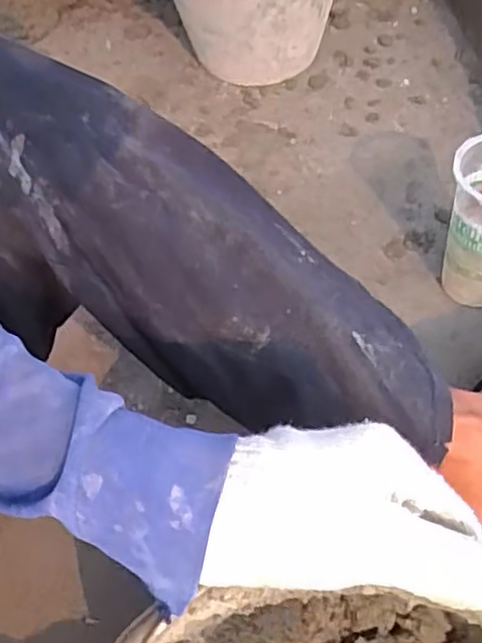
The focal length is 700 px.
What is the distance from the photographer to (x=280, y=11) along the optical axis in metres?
0.76

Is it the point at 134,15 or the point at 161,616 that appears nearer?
the point at 161,616

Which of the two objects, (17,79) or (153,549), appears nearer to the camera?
(153,549)

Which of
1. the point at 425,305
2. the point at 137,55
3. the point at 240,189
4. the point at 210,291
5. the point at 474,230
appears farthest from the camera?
the point at 137,55

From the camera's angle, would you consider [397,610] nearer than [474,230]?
Yes

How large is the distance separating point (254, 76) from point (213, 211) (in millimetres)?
459

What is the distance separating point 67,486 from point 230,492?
0.07 m

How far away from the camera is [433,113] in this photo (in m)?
0.83

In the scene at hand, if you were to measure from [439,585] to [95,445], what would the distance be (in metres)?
0.15

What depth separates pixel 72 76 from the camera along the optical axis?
42.0cm

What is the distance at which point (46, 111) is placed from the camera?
0.40 metres

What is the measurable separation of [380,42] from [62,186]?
637 millimetres

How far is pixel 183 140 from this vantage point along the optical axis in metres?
0.46

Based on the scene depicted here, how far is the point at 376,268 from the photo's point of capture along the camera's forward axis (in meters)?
0.72

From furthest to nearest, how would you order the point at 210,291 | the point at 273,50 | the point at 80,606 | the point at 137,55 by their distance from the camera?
the point at 137,55 > the point at 273,50 > the point at 80,606 > the point at 210,291

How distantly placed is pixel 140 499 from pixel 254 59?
0.66 metres

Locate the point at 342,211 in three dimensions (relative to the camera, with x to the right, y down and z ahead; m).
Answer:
(0.109, -0.118, 0.756)

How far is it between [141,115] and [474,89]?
1.867ft

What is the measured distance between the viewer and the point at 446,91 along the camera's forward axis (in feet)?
2.79

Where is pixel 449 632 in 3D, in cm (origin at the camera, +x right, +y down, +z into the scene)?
(13.4, 20.0, 44.8)

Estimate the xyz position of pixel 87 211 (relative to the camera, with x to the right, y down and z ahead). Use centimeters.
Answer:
(-9.1, -6.5, 41.4)

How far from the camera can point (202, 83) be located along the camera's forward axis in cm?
87.8

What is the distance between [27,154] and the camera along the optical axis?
39.8 cm
